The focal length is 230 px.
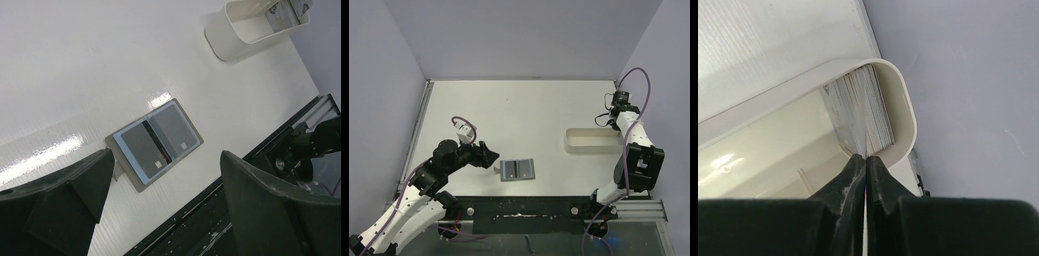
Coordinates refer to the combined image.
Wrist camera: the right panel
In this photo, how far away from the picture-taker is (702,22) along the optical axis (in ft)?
0.619

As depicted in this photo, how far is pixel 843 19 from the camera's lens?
0.244 metres

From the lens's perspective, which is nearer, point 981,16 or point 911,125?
point 981,16

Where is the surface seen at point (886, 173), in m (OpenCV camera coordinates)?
(0.008, 0.020, 0.105)

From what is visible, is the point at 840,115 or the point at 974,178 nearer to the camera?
the point at 840,115

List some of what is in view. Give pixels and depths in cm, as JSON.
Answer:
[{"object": "credit cards", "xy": [877, 109], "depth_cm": 22.8}, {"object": "white tray", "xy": [906, 106], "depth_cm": 22.2}]

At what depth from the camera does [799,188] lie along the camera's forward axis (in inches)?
10.65

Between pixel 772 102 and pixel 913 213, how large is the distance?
169mm

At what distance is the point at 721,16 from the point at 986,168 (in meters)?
0.305

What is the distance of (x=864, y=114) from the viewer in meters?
0.223

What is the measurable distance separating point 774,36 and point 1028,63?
0.213 metres

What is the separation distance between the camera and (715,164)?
8.66 inches

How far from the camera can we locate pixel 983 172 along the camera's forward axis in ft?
0.906

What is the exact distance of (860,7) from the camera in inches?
9.91

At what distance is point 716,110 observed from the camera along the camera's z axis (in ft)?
0.689

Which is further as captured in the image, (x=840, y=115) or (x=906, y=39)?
(x=906, y=39)

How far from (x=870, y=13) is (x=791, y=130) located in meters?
0.168

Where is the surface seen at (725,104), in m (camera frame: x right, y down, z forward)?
(-0.130, -0.021, 0.212)
